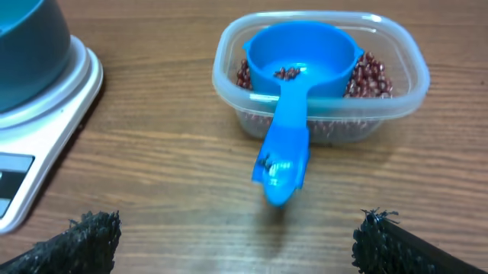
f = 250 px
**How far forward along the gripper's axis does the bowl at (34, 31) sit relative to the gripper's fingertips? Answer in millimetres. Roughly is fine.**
139 mm

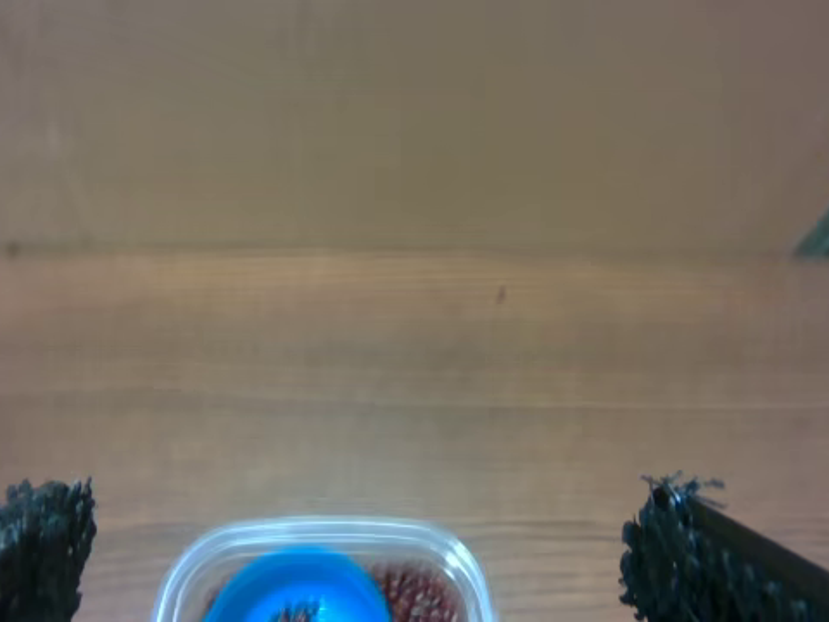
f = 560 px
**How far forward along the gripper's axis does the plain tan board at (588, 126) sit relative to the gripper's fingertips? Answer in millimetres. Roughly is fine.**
374 mm

